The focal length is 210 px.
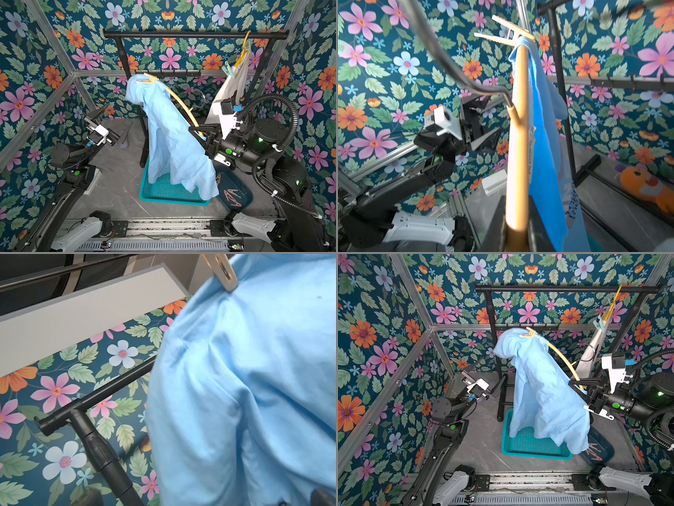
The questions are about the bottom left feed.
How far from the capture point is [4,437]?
56.4 centimetres

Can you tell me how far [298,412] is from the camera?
0.15 meters

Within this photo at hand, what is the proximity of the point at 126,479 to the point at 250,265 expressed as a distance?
30.1cm

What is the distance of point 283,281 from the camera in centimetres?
17.8

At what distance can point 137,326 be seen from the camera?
751 mm

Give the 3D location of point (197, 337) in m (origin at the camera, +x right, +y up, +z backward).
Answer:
(0.029, 0.037, -0.198)

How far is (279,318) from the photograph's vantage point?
0.543 ft

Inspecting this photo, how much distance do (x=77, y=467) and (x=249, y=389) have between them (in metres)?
0.51

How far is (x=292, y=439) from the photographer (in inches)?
5.86

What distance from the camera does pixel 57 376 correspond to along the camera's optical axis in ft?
2.09

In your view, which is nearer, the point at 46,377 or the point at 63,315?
the point at 46,377

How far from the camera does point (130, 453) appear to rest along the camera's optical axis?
573 mm

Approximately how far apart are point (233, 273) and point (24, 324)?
730mm

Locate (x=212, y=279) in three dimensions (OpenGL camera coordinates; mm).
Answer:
(44, 91, -201)

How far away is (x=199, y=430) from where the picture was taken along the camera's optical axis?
0.17 metres

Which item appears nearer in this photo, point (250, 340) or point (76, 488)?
point (250, 340)

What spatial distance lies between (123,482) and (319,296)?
1.038 feet

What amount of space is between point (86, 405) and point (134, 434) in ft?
0.84

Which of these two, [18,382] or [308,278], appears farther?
[18,382]

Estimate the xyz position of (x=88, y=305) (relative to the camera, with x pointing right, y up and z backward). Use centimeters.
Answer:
(-25.9, 23.8, -79.6)

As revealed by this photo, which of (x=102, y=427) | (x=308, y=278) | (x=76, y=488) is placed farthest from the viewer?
(x=102, y=427)

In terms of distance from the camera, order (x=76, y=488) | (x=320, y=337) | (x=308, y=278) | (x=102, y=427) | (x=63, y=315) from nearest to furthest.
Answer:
(x=320, y=337)
(x=308, y=278)
(x=76, y=488)
(x=102, y=427)
(x=63, y=315)

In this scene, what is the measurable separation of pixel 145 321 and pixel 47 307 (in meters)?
0.30
